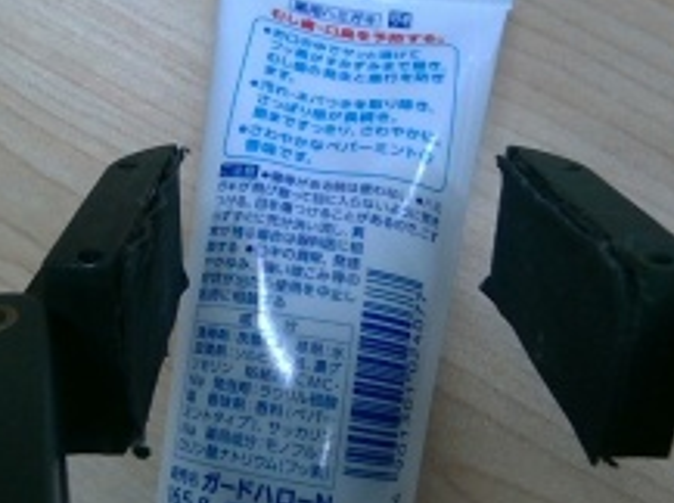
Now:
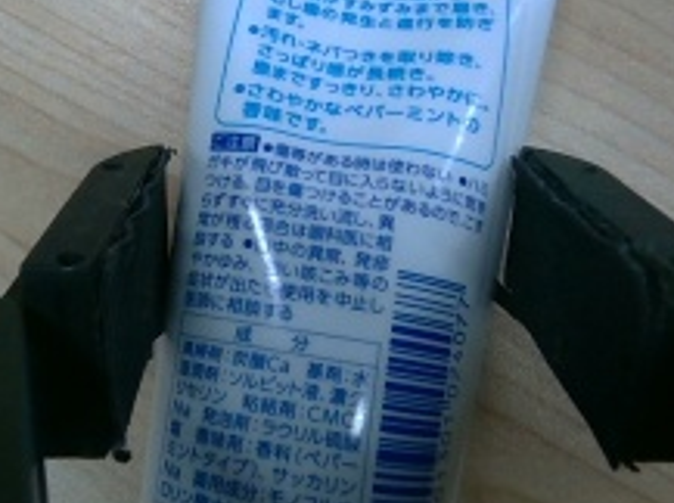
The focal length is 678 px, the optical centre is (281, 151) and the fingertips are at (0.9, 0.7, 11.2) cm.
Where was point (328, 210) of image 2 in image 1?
[313, 223]
